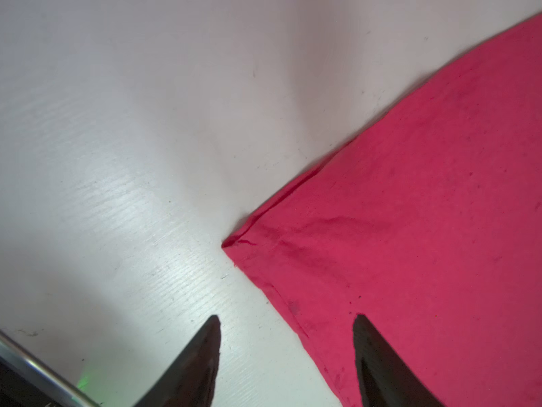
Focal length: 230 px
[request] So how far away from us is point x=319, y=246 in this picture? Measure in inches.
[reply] Depth: 8in.
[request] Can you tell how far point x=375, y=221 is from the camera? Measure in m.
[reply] Around 0.20m.
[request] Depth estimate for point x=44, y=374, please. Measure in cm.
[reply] The depth is 15cm.
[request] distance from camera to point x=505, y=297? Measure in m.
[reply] 0.29m or so.
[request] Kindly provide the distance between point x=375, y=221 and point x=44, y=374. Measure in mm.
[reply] Approximately 254mm.
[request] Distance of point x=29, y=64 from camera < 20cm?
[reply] Yes.
